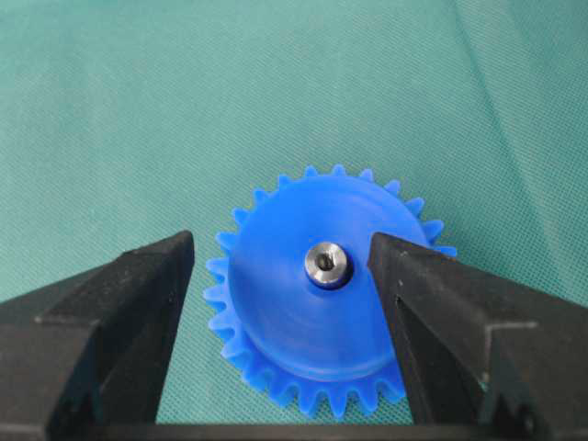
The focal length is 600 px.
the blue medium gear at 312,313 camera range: 0.166m
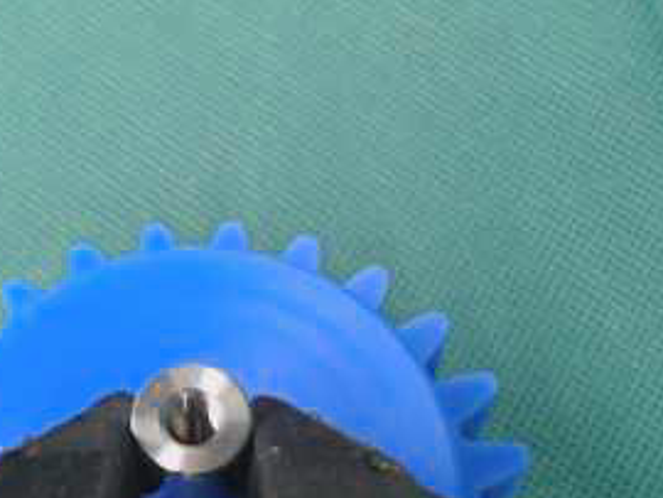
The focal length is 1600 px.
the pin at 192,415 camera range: 0.141m
